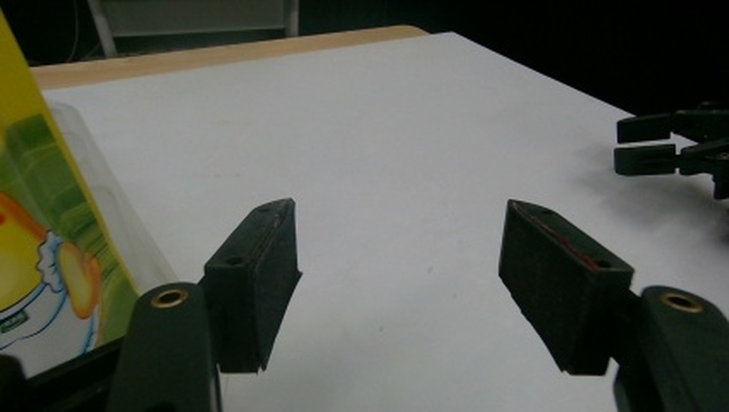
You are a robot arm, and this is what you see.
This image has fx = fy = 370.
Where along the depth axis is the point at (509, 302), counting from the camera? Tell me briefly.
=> The point at (509, 302) sits 22.4 cm from the camera.
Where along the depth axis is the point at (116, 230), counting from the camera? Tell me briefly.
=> The point at (116, 230) sits 22.0 cm from the camera.
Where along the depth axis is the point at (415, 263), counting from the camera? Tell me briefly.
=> The point at (415, 263) sits 23.6 cm from the camera.
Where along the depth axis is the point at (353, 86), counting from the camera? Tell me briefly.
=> The point at (353, 86) sits 40.3 cm from the camera.
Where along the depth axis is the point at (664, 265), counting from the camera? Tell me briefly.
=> The point at (664, 265) sits 26.8 cm from the camera.
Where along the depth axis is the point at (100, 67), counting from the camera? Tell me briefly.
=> The point at (100, 67) sits 39.3 cm from the camera.
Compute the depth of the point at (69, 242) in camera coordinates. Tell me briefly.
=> The camera depth at the point at (69, 242) is 13.5 cm.
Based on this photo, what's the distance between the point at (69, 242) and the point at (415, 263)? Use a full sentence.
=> Measured point to point, the point at (69, 242) and the point at (415, 263) are 17.4 cm apart.
